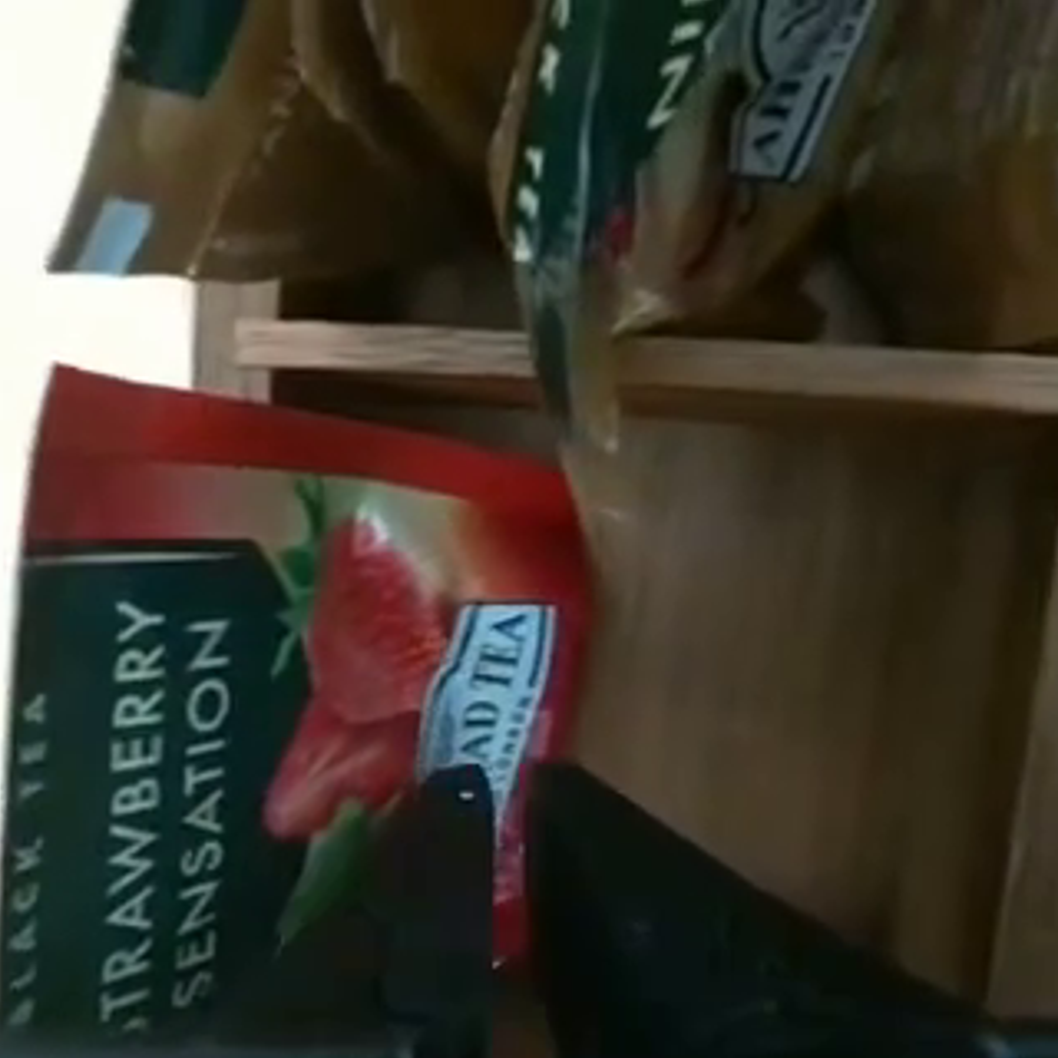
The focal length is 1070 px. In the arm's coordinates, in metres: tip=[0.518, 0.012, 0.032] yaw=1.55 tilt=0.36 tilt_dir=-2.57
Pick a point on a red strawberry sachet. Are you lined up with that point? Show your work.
Red strawberry sachet: pixel (289, 775)
Where the gripper would land: (518, 744)
Gap right in the picture: about -0.014 m
Gap up in the picture: about 0.007 m, ignoring height (the point only appears below the landing spot because of the viewpoint)
Picture right, in the arm's axes = (cos(yaw), sin(yaw)) = (cos(1.55), sin(1.55)) = (0.021, 1.000)
Picture up, in the arm's axes = (-sin(yaw), cos(yaw)) = (-1.000, 0.021)
Move = gap right * picture right + gap up * picture up = -0.014 * (0.021, 1.000) + 0.007 * (-1.000, 0.021) = (-0.007, -0.014) m
New position = tip + move = (0.518, 0.012) + (-0.007, -0.014) = (0.511, -0.002) m
Distance to move = sqrt((-0.007)^2 + (-0.014)^2) = 0.016 m
Lined up (within 0.02 m)? 0.016 < 0.02, so yes
